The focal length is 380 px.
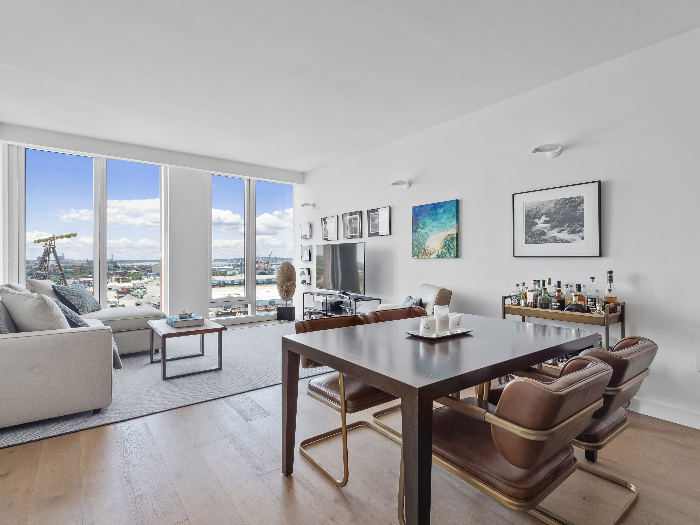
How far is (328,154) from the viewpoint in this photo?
217 inches

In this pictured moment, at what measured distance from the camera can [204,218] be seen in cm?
597

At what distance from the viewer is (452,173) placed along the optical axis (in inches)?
160

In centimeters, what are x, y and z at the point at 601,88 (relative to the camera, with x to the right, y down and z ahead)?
(193, -134, 293)

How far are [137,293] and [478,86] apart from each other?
525 centimetres

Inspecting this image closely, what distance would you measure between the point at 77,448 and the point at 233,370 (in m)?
1.52

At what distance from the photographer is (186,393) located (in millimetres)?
2994

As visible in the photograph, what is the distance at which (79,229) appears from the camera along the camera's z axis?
16.8 ft

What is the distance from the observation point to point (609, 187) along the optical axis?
289 centimetres

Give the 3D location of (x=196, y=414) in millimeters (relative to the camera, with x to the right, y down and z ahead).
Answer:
(-1075, 1068, 2626)

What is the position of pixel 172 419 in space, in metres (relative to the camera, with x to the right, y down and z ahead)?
(-1.21, 1.07, 2.55)

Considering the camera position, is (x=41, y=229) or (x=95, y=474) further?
(x=41, y=229)

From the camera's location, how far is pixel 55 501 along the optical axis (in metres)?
1.68

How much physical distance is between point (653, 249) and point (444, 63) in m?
2.03

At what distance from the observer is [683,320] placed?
256cm

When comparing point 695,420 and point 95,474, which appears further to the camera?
point 695,420

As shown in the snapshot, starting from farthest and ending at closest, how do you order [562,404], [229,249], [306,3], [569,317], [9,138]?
1. [229,249]
2. [9,138]
3. [569,317]
4. [306,3]
5. [562,404]

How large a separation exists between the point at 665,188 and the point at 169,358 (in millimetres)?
4515

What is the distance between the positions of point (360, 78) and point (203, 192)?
3.69m

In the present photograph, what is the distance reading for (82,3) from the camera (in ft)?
7.29

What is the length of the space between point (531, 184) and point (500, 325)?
180cm

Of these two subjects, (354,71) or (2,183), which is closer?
(354,71)

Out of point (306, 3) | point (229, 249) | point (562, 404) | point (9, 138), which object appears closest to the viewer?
point (562, 404)
